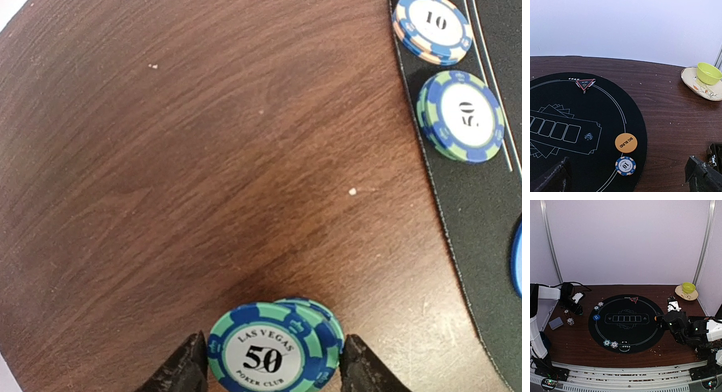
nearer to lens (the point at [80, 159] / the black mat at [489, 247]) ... The black mat at [489, 247].
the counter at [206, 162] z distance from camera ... 11.5 cm.
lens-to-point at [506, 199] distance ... 9.3 cm.
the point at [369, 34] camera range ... 10.9 cm.
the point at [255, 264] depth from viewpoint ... 11.0 cm.
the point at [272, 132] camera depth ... 11.2 cm.
